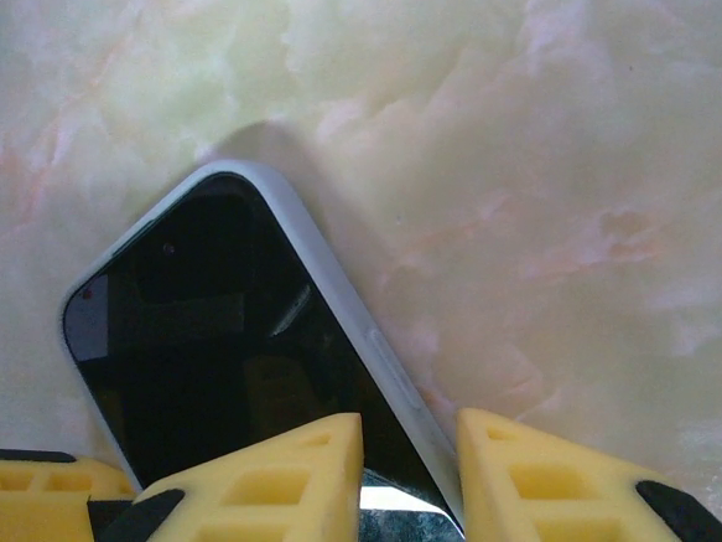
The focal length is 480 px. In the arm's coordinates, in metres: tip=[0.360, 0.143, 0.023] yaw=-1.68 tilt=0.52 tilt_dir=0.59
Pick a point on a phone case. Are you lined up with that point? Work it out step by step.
Phone case: pixel (430, 442)
Spot straight below the gripper: (415, 425)
Error right in the image ≈ 0.002 m
Error up in the image ≈ -0.004 m
Image right, in the arm's axes = (cos(yaw), sin(yaw)) = (cos(-1.68), sin(-1.68)) = (-0.109, -0.994)
Image up, in the arm's axes = (-sin(yaw), cos(yaw)) = (0.994, -0.109)
Move = error right · image right + error up · image up = 0.002 · (-0.109, -0.994) + (-0.004) · (0.994, -0.109) = (-0.004, -0.002) m
Goal = tip + move = (0.360, 0.143) + (-0.004, -0.002) = (0.356, 0.141) m
Length of the move = √((-0.004)² + (-0.002)²) = 0.004 m
Lined up (within 0.02 m)? 0.004 < 0.02, so yes
